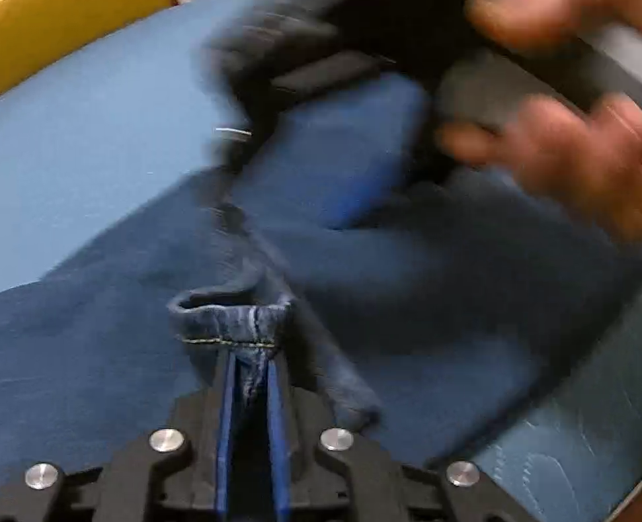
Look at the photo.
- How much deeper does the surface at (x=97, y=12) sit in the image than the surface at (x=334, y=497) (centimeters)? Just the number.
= 108.4
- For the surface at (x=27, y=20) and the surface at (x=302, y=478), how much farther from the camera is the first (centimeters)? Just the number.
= 92.5
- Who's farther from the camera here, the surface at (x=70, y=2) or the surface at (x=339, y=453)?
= surface at (x=70, y=2)
